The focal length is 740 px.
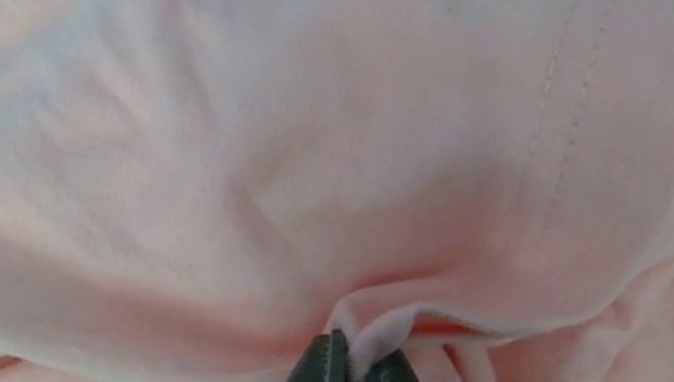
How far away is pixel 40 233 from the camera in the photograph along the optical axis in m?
0.175

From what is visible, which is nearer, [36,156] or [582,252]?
[582,252]

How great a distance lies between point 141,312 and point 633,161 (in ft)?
0.371

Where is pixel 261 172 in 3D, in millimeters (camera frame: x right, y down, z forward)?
(-16, -4, 166)

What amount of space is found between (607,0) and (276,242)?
3.40 inches

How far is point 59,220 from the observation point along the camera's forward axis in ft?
0.568

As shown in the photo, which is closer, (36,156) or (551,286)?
(551,286)

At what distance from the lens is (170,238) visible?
16.7 cm

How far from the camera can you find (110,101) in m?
0.174

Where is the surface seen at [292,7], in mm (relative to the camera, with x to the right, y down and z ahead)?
(-9, -39, 168)

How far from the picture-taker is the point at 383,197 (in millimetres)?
162

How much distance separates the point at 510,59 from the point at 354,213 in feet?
0.152

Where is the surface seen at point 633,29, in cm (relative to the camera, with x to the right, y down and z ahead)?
(6.2, -3.3, 15.6)

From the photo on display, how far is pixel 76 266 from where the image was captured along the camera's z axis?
0.567ft

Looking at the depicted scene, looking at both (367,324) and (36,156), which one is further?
(36,156)

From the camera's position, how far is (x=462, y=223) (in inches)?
6.28

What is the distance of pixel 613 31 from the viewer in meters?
0.156

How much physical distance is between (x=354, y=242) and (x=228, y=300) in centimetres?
3.1

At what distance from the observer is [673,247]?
155 mm

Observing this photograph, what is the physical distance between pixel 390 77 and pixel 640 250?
6.4 centimetres
